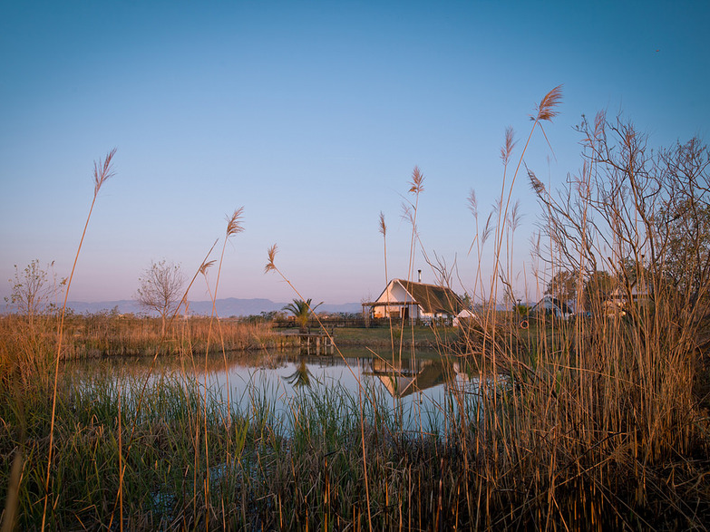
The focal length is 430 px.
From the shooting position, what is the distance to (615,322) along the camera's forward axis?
2.92 metres

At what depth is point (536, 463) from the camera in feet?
7.62

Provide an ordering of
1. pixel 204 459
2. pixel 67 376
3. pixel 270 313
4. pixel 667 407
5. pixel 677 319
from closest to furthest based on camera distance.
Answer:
1. pixel 667 407
2. pixel 677 319
3. pixel 204 459
4. pixel 67 376
5. pixel 270 313

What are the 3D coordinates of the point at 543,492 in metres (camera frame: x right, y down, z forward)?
(0.88, 1.06, 2.03)

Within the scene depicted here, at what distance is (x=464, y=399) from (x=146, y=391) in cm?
364

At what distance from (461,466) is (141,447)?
103 inches

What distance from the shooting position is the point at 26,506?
2.49 m

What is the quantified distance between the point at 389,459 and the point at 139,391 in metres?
3.18

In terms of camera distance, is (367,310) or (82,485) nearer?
(82,485)

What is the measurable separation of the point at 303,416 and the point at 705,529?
2.71 metres

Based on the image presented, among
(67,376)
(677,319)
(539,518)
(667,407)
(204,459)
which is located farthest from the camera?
(67,376)

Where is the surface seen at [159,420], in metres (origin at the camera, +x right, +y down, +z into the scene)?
(-1.99, 1.58, 4.35)

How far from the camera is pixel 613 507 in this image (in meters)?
1.92

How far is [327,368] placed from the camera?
12.2m

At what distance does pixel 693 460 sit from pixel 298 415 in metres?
2.97

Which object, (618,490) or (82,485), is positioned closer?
(618,490)

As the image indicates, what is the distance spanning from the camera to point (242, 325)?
18599mm

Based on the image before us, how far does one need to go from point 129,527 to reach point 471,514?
1.84 metres

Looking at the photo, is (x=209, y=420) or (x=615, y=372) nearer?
(x=615, y=372)

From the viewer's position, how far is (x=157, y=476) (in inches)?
125

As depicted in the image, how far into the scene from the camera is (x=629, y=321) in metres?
3.56

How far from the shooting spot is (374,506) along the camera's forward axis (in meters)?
2.45

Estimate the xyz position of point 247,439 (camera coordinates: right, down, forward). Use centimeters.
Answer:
(-107, 171, 423)
